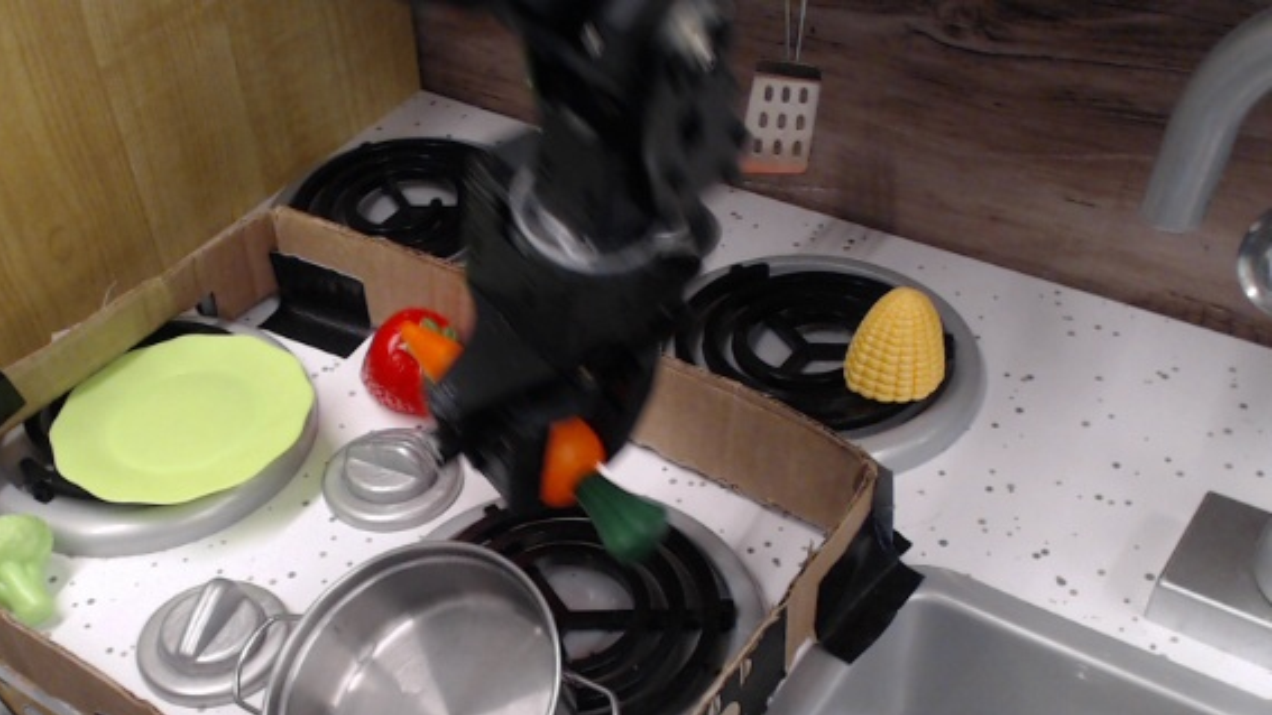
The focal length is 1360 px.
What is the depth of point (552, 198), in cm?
35.5
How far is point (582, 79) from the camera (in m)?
0.340
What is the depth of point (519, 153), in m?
0.375
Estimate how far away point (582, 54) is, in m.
0.283
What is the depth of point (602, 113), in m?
0.334
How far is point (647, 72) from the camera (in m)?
0.307
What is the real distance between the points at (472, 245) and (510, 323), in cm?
2.5
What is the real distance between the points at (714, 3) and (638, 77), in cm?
2.5
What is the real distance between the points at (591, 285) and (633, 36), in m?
0.089
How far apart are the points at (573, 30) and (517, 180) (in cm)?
9.3
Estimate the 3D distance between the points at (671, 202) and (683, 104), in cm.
3.5
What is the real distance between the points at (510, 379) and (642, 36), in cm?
11.7
